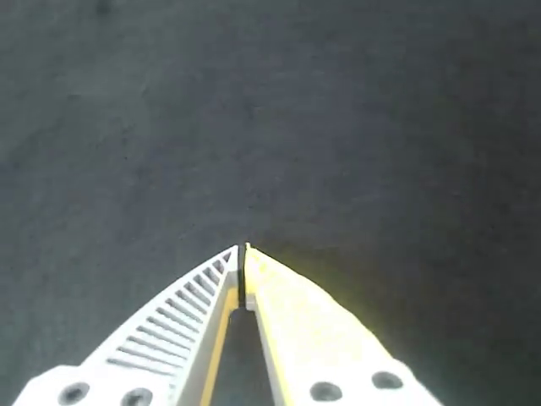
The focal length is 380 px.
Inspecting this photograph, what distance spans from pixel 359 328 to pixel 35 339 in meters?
0.115

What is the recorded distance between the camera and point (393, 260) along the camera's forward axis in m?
0.133

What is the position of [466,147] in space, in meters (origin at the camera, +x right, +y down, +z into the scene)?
(0.072, -0.018, 0.135)

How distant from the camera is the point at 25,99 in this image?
0.142 meters

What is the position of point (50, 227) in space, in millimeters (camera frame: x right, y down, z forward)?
(-76, 11, 138)

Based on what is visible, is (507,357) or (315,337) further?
(507,357)

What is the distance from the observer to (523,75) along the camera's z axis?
0.448ft

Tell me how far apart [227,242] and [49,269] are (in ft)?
0.211

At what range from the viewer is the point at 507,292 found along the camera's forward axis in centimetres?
13.2

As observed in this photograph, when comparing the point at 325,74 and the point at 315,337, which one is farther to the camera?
the point at 325,74

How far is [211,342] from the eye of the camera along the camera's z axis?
9.5 cm

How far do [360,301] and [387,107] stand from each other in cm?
6.9

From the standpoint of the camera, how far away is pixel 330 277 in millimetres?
134

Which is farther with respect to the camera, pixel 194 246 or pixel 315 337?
pixel 194 246

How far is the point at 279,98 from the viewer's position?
5.45 inches

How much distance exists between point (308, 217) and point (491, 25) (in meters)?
0.095

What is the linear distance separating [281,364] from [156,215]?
3.06 inches

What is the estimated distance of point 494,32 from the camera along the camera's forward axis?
0.138 m

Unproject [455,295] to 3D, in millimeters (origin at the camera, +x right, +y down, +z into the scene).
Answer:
(66, 33, 132)

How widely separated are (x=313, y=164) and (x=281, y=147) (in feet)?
0.043

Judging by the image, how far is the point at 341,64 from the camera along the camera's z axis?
13.9 cm
